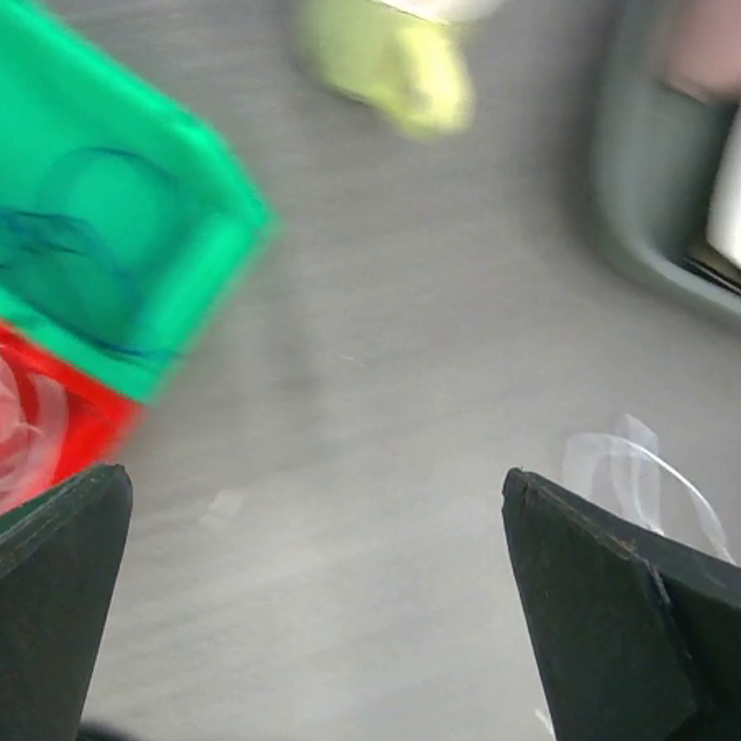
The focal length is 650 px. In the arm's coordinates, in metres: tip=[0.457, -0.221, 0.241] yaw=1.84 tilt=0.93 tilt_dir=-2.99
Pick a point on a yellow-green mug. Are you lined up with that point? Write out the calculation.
Yellow-green mug: at (389, 53)
Where the gripper would land if it went straight down: (259, 447)
Error right in the image: about 0.053 m
Error up in the image: about 0.184 m
Image right, in the arm's axes = (cos(yaw), sin(yaw)) = (cos(1.84), sin(1.84)) = (-0.266, 0.964)
Image up, in the arm's axes = (-sin(yaw), cos(yaw)) = (-0.964, -0.266)
Move = error right * image right + error up * image up = 0.053 * (-0.266, 0.964) + 0.184 * (-0.964, -0.266) = (-0.191, 0.002) m
Target = tip + move = (0.457, -0.221) + (-0.191, 0.002) = (0.266, -0.219) m
Length of the move = sqrt((-0.191)^2 + 0.002^2) = 0.191 m
Lined up (within 0.02 m)? 0.191 >= 0.02, so no
